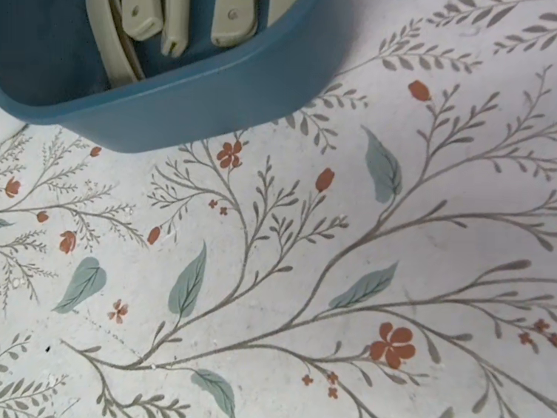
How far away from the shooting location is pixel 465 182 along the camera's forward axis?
20.1 cm

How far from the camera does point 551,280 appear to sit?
0.598 feet

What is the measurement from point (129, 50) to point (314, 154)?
0.11 metres

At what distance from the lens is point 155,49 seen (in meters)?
0.27

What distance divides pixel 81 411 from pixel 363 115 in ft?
0.60

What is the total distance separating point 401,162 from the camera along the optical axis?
211 millimetres

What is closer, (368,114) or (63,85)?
(368,114)

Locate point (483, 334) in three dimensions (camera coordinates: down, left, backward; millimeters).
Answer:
(42, -72, -184)

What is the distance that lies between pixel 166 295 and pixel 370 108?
0.12m

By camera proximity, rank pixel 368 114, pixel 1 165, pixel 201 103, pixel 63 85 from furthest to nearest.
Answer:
1. pixel 1 165
2. pixel 63 85
3. pixel 368 114
4. pixel 201 103

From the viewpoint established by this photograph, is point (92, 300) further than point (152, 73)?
No

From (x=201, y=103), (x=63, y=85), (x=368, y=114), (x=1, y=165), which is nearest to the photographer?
(x=201, y=103)

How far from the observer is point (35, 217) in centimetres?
26.7

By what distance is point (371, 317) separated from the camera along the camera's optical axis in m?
0.20

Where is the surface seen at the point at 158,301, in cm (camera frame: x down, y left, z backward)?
(4.1, 5.7, -22.9)

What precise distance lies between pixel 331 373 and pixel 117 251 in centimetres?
12.0

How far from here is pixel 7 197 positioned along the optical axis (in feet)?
0.91

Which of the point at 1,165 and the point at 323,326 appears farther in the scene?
the point at 1,165

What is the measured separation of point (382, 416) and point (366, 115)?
115 millimetres

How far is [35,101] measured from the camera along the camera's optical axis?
21.9 cm

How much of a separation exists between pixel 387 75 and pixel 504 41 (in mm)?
45

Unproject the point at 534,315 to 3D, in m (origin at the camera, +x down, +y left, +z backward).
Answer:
(0.035, -0.088, -0.181)

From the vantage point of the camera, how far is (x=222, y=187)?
235 millimetres
